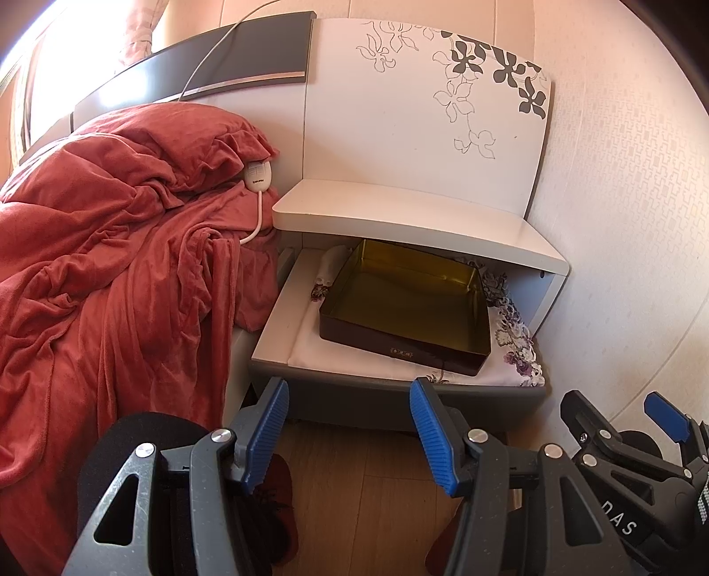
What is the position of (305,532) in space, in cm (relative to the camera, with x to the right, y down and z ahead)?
(-9.0, 44.1, 38.9)

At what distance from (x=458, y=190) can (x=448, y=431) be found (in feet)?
1.968

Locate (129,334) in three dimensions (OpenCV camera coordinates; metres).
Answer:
(-0.231, 0.029, 0.213)

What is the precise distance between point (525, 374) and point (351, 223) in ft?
1.263

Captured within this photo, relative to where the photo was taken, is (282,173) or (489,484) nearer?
(489,484)

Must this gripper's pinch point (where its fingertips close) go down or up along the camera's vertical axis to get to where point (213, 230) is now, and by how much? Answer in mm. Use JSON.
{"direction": "up", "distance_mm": 136}

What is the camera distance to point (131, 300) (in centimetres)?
21.9

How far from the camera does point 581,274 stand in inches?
14.37

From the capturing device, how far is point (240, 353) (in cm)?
43.2

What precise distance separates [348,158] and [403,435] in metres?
0.639

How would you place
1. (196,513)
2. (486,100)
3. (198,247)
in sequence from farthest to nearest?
(486,100) → (198,247) → (196,513)

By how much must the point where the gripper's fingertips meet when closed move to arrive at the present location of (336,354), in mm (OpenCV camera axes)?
(-23, 40, 290)

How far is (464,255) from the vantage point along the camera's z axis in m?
0.654

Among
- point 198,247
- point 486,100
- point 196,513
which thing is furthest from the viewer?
point 486,100

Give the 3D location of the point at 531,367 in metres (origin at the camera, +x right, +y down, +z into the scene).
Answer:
(0.322, 0.110, 0.401)

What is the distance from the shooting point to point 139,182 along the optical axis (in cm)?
26.7

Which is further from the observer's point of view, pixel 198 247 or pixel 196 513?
pixel 198 247

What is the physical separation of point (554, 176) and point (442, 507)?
770mm

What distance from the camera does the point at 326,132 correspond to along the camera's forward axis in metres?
0.496

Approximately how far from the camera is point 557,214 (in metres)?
0.440

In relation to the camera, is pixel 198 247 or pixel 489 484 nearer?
pixel 489 484

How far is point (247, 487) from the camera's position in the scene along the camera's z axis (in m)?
0.060

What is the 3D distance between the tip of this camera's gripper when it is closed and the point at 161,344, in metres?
0.248

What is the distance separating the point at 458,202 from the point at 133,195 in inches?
23.53

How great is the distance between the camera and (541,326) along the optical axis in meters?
0.485

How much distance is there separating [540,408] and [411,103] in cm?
68.5

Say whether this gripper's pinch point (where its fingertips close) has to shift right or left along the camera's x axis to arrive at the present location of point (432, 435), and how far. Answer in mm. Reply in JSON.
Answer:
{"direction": "right", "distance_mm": 29}
